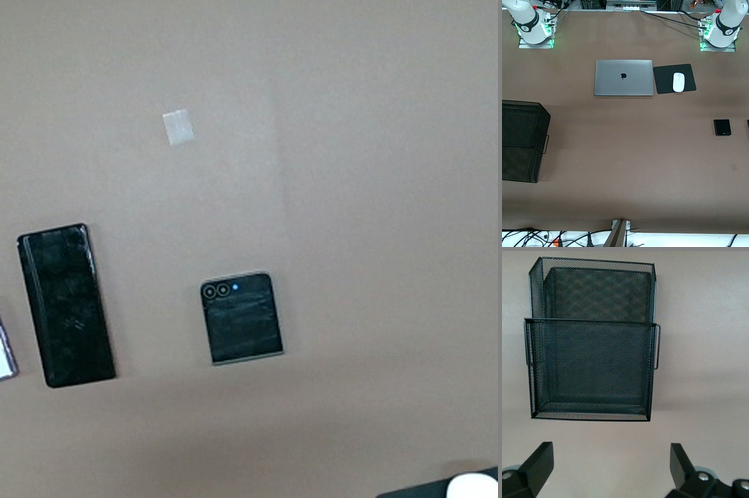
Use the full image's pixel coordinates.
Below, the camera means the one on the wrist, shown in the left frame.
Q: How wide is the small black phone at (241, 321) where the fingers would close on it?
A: 7.2 centimetres
